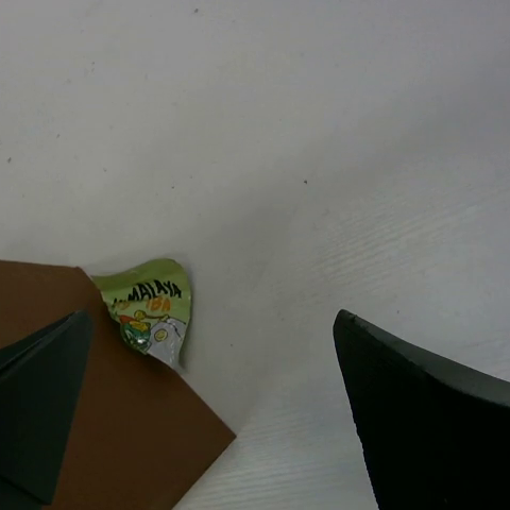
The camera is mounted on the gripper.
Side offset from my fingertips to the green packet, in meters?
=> 0.054 metres left.
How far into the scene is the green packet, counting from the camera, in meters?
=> 0.350 metres.
